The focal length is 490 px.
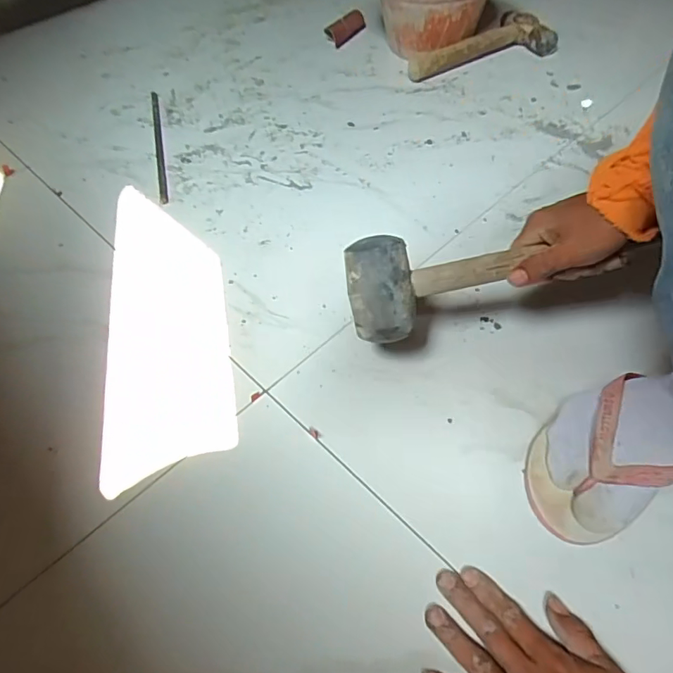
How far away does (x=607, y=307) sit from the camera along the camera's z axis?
54.4 cm

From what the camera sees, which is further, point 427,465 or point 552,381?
point 552,381

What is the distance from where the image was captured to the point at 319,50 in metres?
1.009

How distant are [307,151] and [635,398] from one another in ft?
1.903

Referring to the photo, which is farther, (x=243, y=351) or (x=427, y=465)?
(x=243, y=351)

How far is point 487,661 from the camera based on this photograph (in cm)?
34.1

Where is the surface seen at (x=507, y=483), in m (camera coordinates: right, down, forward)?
(0.151, 0.131, 0.436)

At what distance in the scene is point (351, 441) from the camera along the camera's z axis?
465 millimetres

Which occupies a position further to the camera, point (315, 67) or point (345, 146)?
point (315, 67)

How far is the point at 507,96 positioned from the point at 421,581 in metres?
0.782

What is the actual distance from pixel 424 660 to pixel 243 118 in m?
0.828

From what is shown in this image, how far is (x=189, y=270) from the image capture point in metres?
0.619

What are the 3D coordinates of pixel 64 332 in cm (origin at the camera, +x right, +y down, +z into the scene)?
(-32.2, -0.5, 58.3)

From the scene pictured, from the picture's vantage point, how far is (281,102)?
2.866 feet

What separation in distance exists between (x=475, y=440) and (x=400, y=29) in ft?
2.621

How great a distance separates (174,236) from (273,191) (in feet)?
0.518

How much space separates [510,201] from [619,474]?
0.399m

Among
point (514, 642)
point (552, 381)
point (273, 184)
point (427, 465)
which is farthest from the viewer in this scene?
point (273, 184)

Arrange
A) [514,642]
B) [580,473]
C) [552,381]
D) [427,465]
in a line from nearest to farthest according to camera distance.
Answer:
1. [514,642]
2. [580,473]
3. [427,465]
4. [552,381]

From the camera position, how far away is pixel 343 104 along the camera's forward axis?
85.9cm

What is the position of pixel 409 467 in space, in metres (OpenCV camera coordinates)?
(0.067, 0.120, 0.450)

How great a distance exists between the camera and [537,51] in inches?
36.52

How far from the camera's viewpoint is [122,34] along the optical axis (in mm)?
1133
